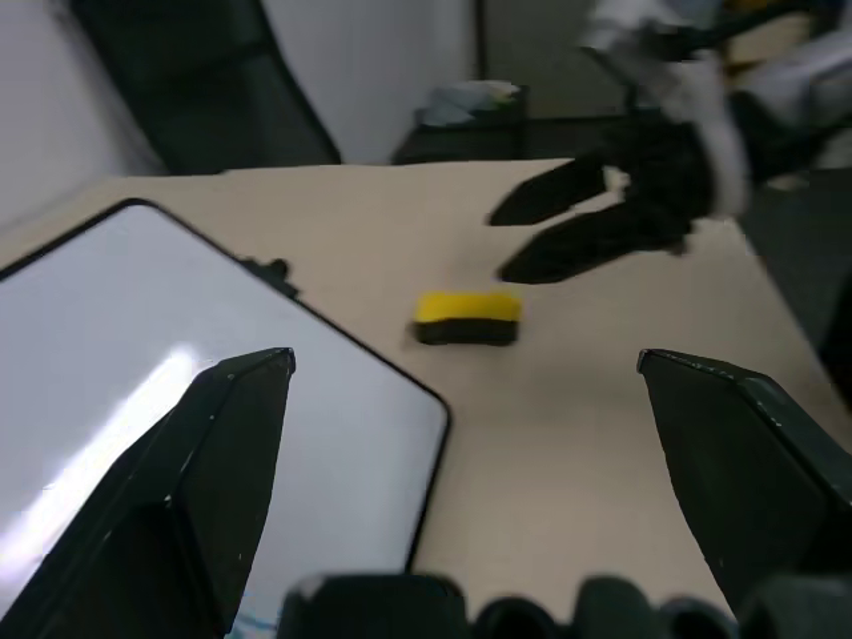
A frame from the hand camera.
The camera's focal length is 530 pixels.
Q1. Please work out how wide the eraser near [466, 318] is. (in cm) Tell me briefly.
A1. In reality, the eraser near [466, 318] is 3.8 cm wide.

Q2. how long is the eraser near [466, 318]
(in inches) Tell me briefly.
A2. Based on the photo, the length of the eraser near [466, 318] is estimated at 2.9 in.

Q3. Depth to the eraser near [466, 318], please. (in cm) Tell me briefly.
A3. Seen from the camera, the eraser near [466, 318] lies at a depth of 36.6 cm.

